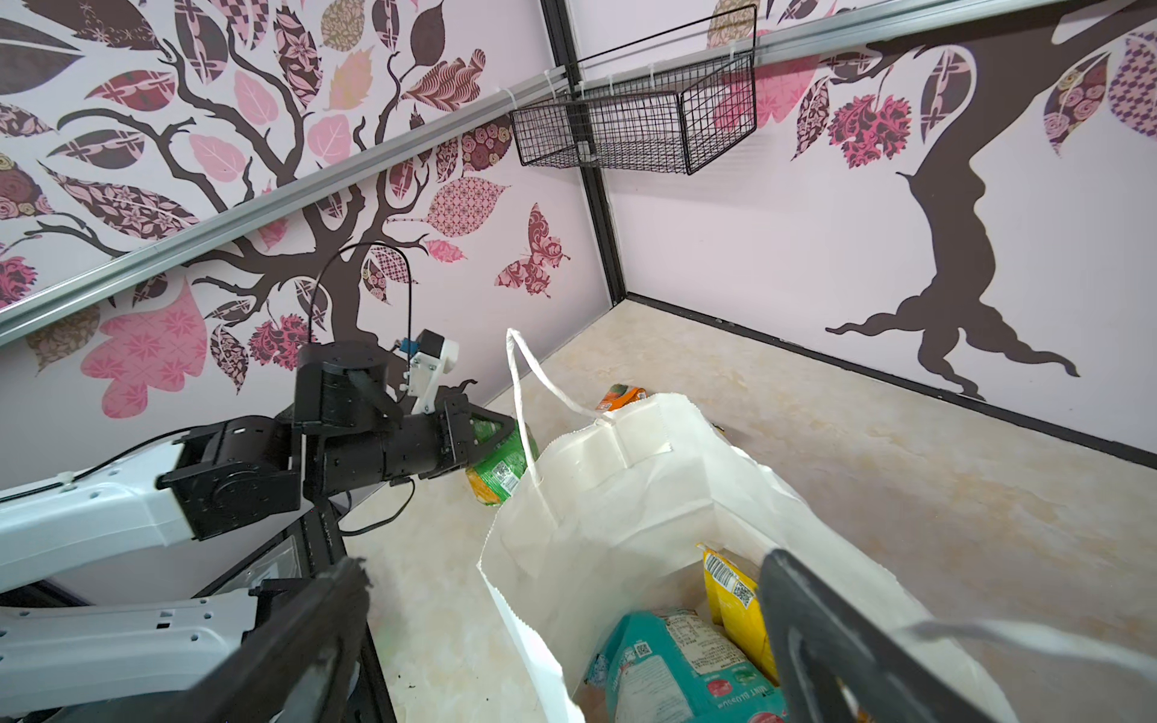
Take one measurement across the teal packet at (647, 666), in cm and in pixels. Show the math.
True size ≈ 13.8 cm
Endpoints: (590, 666), (755, 666)
Size in the image = 755 - 590 = 165 px
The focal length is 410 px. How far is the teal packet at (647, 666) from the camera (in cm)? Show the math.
Distance = focal length × true size / size in the image = 410 × 13.8 / 165 = 34.3 cm
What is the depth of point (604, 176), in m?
0.861
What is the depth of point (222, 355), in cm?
58.4
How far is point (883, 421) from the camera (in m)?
0.528
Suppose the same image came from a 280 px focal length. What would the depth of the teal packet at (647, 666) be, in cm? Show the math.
Distance = focal length × true size / size in the image = 280 × 13.8 / 165 = 23.4 cm
